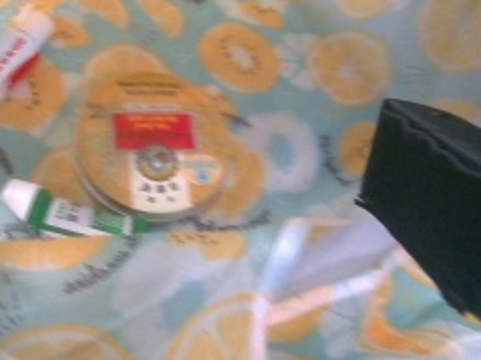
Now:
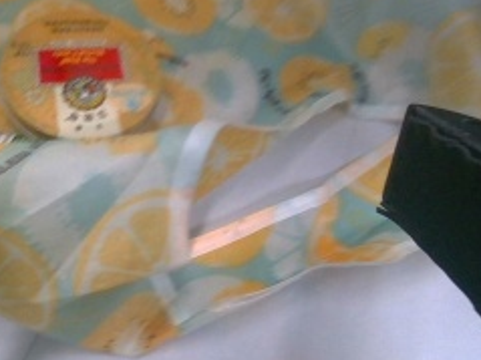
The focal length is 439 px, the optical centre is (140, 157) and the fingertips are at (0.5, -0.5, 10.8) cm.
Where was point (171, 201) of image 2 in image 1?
[255, 305]
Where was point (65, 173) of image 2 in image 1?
[161, 278]
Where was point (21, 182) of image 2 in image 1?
[121, 287]
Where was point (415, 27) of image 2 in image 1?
out of view
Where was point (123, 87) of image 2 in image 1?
[194, 158]
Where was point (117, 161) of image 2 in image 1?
[209, 266]
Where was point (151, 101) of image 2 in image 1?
[220, 174]
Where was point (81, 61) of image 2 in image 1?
[154, 127]
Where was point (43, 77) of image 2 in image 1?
[118, 143]
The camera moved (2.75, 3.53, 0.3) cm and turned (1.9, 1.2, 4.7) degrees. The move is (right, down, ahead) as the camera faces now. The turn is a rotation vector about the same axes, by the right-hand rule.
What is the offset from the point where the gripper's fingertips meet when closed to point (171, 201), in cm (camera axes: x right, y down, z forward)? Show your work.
Same point in image 1: (255, 305)
Lens distortion: small
Corrected for the turn = (255, 305) rotated by (-1.9, -1.2, -4.7) degrees = (259, 311)
Shift in y = 311 - 201 = 110 px
Pixels from centre = 311 - 157 = 154 px
Depth = (focal length * move down - pixels from centre * move ahead) / shift = (439 * 3.53 - 154 * 0.3) / 110 = (1549.67 - 46.2) / 110 = 1503.47 / 110 = 13.7 cm
Right of the camera = (x - centre x) * depth / focal length = (171 - 140) * 13.7 / 439 = 1.0 cm
Down from the camera = (y - centre y) * depth / focal length = (201 - 157) * 13.7 / 439 = 1.4 cm
Offset = (right, down, depth) - fingertips = (1.0, 1.4, 13.7) - (0.5, -0.5, 10.8) = (0.5, 1.9, 2.9) cm
Between the fingers? no
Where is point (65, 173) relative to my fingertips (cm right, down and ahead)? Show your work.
Same point in image 1: (161, 278)
Lens distortion: small
Corrected for the turn = (161, 278) rotated by (-1.9, -1.2, -4.7) degrees = (162, 292)
Shift in y = 292 - 173 = 119 px
Pixels from centre = 292 - 157 = 135 px
Depth = (focal length * move down - pixels from centre * move ahead) / shift = (439 * 3.53 - 135 * 0.3) / 119 = (1549.67 - 40.5) / 119 = 1509.17 / 119 = 12.7 cm
Right of the camera = (x - centre x) * depth / focal length = (65 - 140) * 12.7 / 439 = -2.2 cm
Down from the camera = (y - centre y) * depth / focal length = (173 - 157) * 12.7 / 439 = 0.5 cm
Offset = (right, down, depth) - fingertips = (-2.2, 0.5, 12.7) - (0.5, -0.5, 10.8) = (-2.7, 1.0, 1.9) cm
Between the fingers? no
